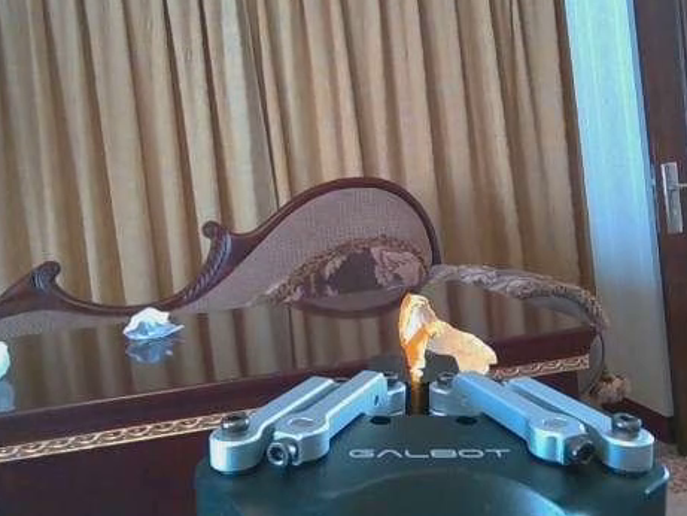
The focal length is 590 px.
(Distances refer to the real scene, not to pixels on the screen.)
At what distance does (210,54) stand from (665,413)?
230.1 cm

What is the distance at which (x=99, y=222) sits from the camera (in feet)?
8.38

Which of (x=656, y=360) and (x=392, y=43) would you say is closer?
(x=656, y=360)

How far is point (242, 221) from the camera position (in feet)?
8.41

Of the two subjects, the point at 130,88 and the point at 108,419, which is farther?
the point at 130,88

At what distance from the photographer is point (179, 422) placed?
1.718 feet

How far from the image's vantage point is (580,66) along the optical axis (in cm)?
228.7

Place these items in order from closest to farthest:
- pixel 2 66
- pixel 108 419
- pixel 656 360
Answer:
pixel 108 419 < pixel 656 360 < pixel 2 66

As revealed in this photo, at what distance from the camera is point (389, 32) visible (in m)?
2.67

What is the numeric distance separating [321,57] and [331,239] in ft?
3.41

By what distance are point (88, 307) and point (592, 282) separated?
2219 millimetres

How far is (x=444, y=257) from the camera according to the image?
2728mm

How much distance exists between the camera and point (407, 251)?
74.89 inches

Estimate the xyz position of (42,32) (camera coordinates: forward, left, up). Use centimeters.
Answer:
(248.2, 126.5, 95.5)

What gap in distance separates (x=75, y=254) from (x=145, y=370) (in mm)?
2176

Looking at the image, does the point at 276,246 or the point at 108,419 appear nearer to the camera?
the point at 108,419

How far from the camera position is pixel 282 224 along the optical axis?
211.4 centimetres

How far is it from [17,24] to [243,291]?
5.057ft

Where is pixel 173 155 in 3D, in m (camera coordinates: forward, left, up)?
(2.549, 0.729, 0.445)

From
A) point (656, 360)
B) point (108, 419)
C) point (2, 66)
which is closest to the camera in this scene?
point (108, 419)

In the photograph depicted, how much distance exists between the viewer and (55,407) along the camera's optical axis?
512mm

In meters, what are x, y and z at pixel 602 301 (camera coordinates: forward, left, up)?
(2.358, -1.074, -0.181)

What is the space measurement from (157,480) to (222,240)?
5.322 feet
